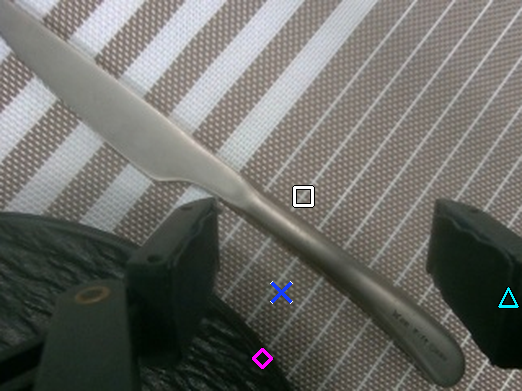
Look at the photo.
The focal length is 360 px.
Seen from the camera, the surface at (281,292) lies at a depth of thirteen centimetres.
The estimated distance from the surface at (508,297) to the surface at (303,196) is eight centimetres.
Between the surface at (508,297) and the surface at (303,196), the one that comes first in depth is the surface at (508,297).
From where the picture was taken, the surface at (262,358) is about eleven centimetres away.
